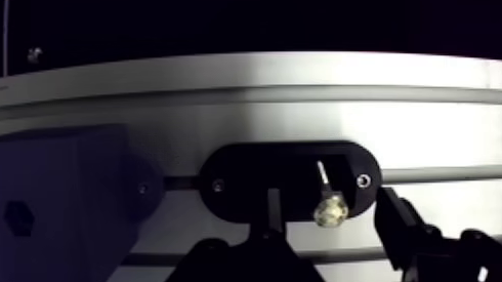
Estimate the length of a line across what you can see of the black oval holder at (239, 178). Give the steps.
Actual size ≈ 10.6 cm
Edge pixels: (197, 184), (382, 178)
Size in pixels = √((382 - 197)² + (184 - 178)²) = 185 px
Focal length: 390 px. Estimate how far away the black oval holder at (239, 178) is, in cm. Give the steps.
Depth = focal length × actual size / size in pixels = 390 × 10.6 / 185 = 22.3 cm
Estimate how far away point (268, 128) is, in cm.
22.4
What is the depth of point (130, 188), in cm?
21.8
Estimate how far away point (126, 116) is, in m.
0.223
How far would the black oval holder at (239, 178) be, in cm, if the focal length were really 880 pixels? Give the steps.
Depth = focal length × actual size / size in pixels = 880 × 10.6 / 185 = 50.4 cm
